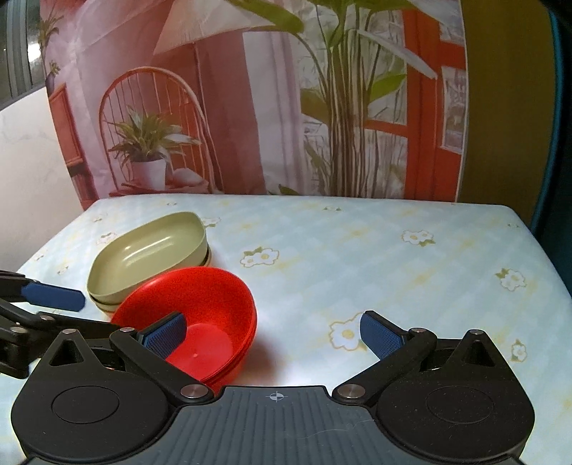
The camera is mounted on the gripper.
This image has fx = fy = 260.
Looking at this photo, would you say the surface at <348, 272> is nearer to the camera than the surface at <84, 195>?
Yes.

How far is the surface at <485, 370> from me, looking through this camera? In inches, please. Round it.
Somewhere near 2 inches.

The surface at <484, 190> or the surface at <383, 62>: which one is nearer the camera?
Looks like the surface at <383, 62>.

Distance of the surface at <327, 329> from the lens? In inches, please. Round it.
The depth is 9 inches.

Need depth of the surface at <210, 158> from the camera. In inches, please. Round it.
About 23 inches from the camera.

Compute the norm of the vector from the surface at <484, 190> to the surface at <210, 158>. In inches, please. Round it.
Straight line: 23 inches.

